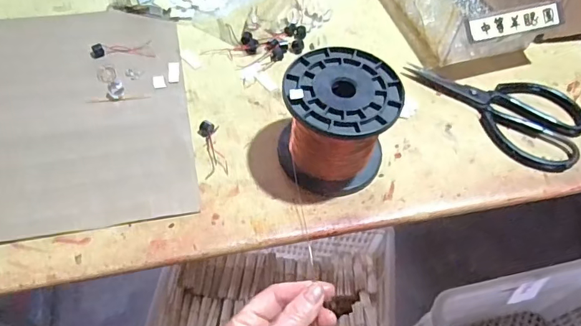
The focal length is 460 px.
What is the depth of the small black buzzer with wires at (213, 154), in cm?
42.6
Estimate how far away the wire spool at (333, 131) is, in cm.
40.2
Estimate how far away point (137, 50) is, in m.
0.490
